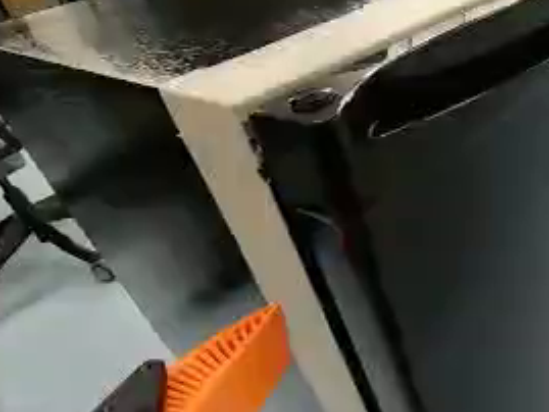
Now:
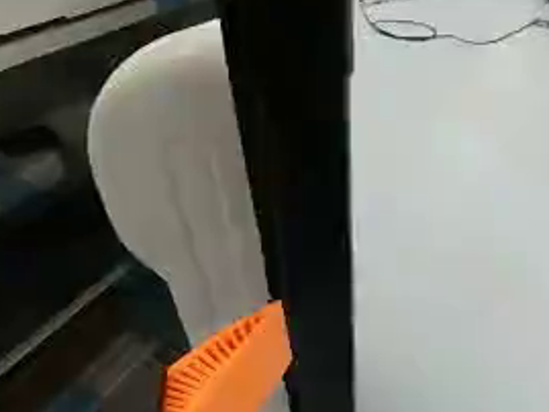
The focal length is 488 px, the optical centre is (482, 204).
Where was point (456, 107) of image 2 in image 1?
out of view
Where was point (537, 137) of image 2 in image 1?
out of view
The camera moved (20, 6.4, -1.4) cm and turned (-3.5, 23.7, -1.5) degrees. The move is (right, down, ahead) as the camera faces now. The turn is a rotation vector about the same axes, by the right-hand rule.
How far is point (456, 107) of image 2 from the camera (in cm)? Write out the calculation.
In image 1: out of view, so can't triangulate
Depth ~ 187.8 cm
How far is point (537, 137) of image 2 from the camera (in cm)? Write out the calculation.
In image 1: out of view, so can't triangulate
Depth ~ 178.5 cm
